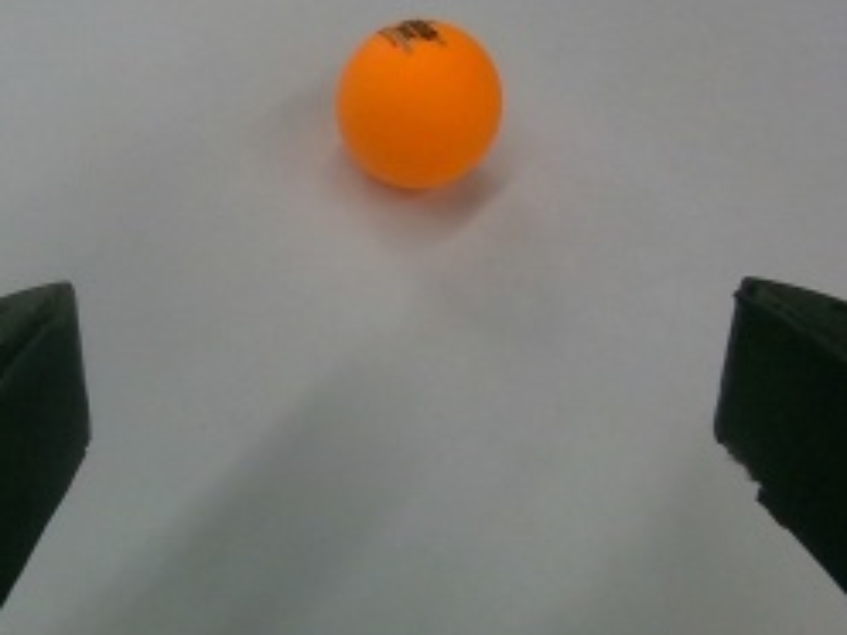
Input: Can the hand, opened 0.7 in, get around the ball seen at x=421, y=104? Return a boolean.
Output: False
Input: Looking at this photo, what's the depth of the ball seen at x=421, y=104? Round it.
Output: Looks like 0.16 m.
